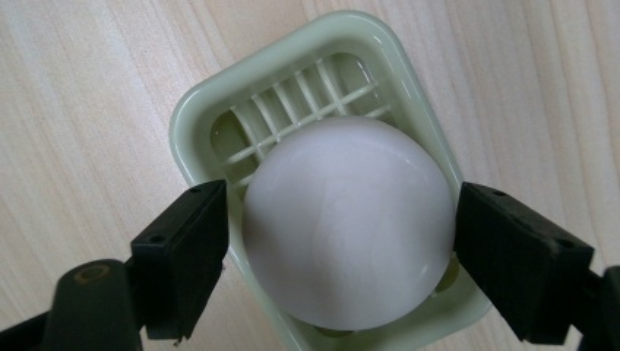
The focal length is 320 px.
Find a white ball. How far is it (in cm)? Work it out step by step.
Position in the image: (350, 206)
Endpoints: (348, 117), (348, 329)
Apparent size = 329 - 117 = 212 px
Real size: about 5.2 cm
Depth = focal length * real size / apparent size = 320 * 5.2 / 212 = 7.8 cm
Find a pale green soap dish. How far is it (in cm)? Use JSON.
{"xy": [334, 70], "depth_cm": 11.7}
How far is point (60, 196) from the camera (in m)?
0.14
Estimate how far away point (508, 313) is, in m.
0.07
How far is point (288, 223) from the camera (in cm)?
7.5
